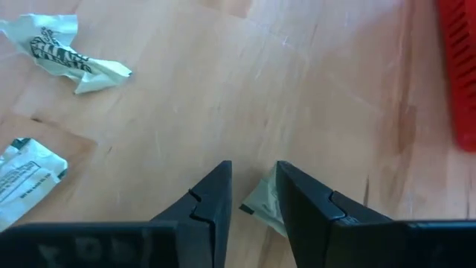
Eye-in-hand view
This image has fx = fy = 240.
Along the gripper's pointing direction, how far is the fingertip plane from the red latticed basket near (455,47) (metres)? ~0.053 metres.
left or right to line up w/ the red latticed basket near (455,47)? Right.
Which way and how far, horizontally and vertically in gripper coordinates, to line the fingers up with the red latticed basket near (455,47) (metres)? Right 0.117 metres, then up 0.053 metres.
